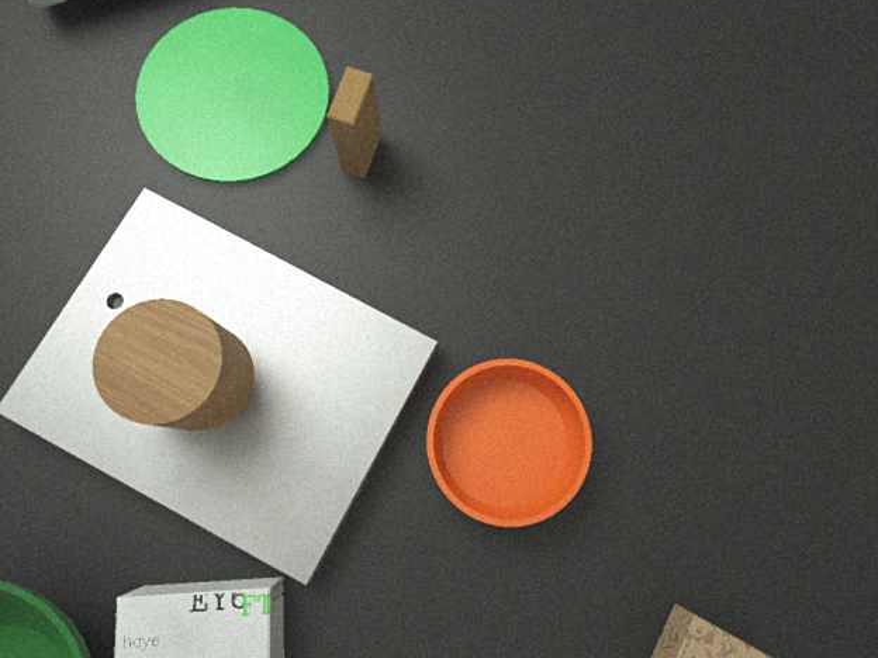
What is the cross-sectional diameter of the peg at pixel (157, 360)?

About 51 mm.

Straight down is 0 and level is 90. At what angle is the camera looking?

About 11°.

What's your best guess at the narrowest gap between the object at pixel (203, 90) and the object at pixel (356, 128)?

About 19 mm.

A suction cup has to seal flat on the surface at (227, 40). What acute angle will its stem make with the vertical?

About 0°.

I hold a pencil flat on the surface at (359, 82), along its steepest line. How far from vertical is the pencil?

About 89°.

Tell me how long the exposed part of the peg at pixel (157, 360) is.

About 52 mm.

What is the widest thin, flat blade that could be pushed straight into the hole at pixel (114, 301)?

About 9 mm.

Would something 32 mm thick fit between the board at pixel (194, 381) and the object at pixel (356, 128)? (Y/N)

Y.

